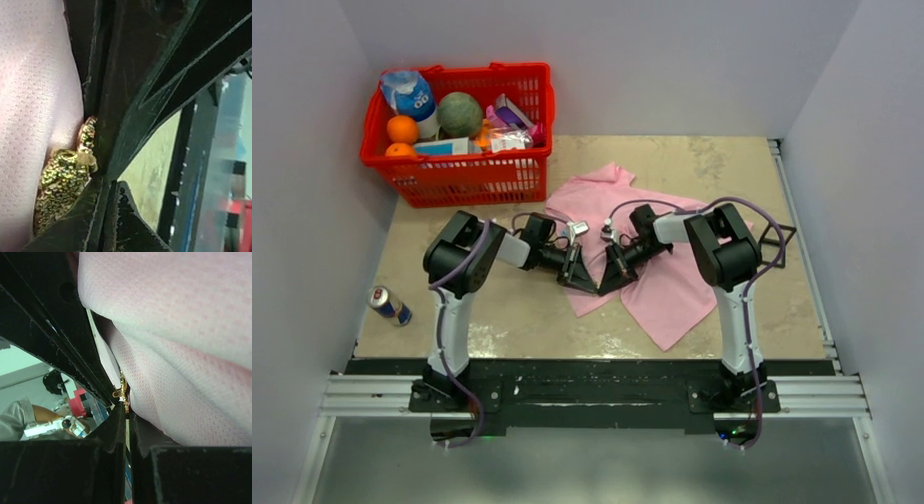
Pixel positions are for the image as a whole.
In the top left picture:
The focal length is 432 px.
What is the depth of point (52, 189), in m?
0.126
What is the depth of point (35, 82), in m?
0.111
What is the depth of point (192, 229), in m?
0.417
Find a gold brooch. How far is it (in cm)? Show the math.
Location: (63, 179)
Edge pixels: (34, 224), (96, 128)
Size in the image = sqrt((96 - 34)^2 + (224 - 128)^2) = 114 px
True size: about 3.5 cm
Depth = focal length * true size / size in the image = 432 * 3.5 / 114 = 13.3 cm
